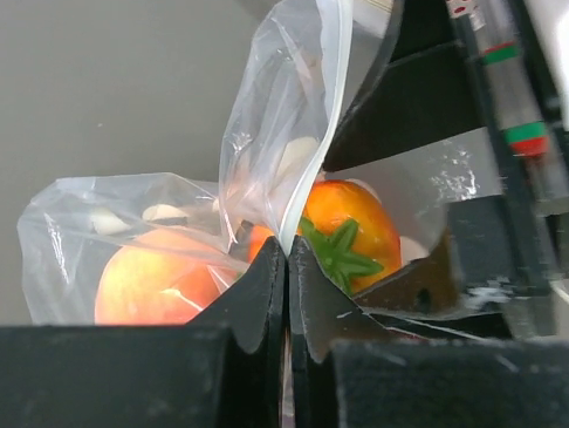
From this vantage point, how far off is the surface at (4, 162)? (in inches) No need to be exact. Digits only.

12

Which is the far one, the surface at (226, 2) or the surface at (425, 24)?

surface at (226, 2)

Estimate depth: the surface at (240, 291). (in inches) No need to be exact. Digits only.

4

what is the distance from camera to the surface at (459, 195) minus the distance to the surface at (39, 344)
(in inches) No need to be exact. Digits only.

10

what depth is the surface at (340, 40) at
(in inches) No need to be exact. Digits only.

6

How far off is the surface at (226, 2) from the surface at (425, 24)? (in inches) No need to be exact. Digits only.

9

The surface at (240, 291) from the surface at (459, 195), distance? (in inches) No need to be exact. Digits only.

9

